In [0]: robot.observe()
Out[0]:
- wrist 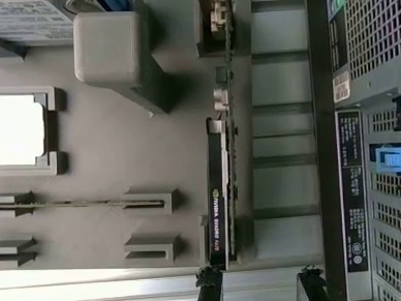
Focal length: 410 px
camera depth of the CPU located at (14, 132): 30.4 centimeters.
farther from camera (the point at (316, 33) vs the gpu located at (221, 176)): The point at (316, 33).
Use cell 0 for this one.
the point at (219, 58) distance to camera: 31.0 centimeters.
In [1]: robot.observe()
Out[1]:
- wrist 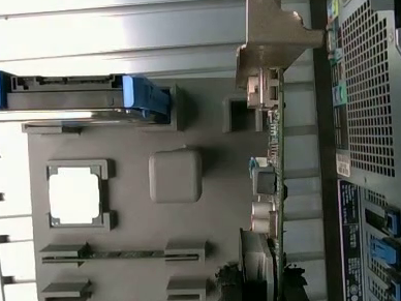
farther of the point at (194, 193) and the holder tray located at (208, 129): The holder tray located at (208, 129).
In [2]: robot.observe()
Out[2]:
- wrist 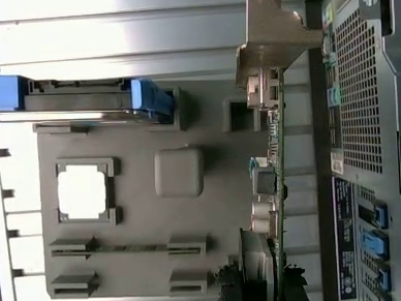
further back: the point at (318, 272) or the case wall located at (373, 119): The point at (318, 272).
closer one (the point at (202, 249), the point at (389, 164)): The point at (389, 164).
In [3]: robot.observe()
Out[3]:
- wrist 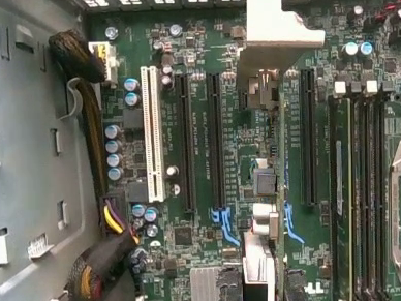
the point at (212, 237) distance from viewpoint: 27.5 centimeters.
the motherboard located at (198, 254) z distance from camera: 27.7 centimeters.
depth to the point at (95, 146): 26.6 centimeters.
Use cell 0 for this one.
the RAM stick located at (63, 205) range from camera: 29.9 centimeters.
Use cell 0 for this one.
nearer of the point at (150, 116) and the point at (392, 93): The point at (392, 93).
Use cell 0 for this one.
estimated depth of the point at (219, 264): 24.1 centimeters.
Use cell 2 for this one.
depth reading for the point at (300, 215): 39.2 centimeters.
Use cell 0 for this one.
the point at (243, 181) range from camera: 30.8 centimeters.
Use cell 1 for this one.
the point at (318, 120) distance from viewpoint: 35.3 centimeters.
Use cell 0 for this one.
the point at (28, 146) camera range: 30.4 centimeters.
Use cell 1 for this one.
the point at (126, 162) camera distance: 37.8 centimeters.
